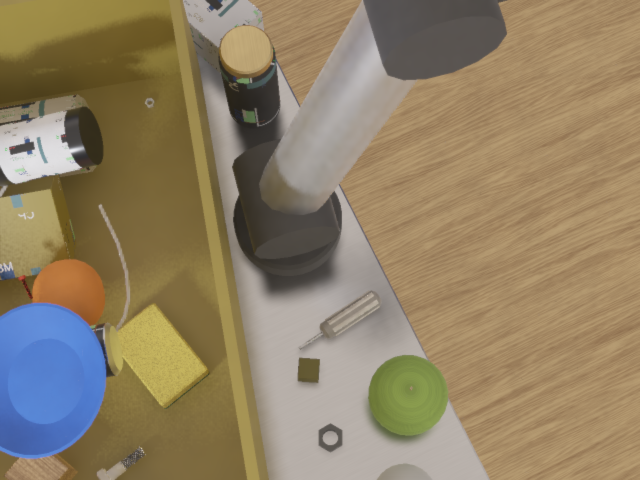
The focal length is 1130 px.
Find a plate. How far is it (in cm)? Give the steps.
Position in the image: (47, 379)
Opposite edges: (52, 454), (53, 304)
Size in the image = √((53 − 52)² + (454 − 304)²) = 150 px
True size ≈ 14.0 cm
Depth = focal length × true size / size in the image = 1130 × 14.0 / 150 = 105.5 cm
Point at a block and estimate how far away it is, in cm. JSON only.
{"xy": [308, 370], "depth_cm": 120.4}
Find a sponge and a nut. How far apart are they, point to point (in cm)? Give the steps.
Sponge: at (160, 356), depth ≈ 119.9 cm
Nut: at (324, 431), depth ≈ 119.5 cm
Difference in the image plane ≈ 19.1 cm
Depth difference = 119.9 − 119.5 = 0.4 cm
Distance = √(difference in the image plane² + depth difference²) = √(19.1² + 0.4²) = 19.1 cm
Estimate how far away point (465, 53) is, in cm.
81.7
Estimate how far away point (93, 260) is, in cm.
126.0
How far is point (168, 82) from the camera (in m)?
1.319
